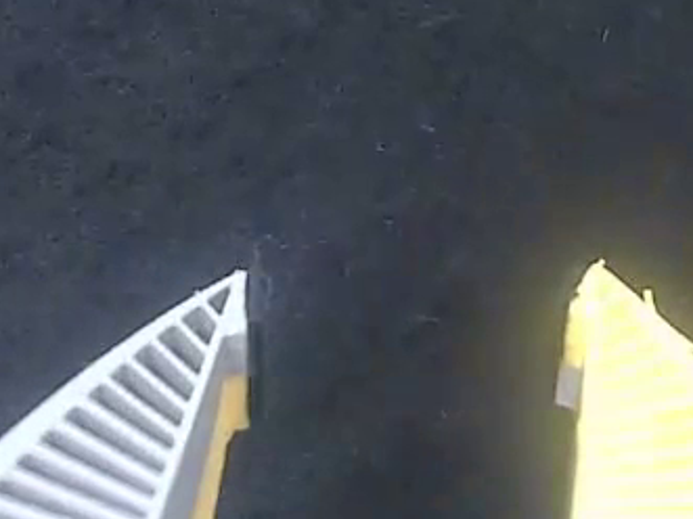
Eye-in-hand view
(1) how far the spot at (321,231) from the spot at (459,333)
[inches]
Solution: 1.6 in
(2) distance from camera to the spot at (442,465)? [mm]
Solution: 211 mm
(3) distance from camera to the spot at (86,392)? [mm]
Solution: 106 mm
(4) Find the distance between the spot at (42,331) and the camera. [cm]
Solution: 20.3 cm
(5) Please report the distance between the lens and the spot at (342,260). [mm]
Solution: 221 mm
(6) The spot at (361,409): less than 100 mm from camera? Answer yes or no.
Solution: No
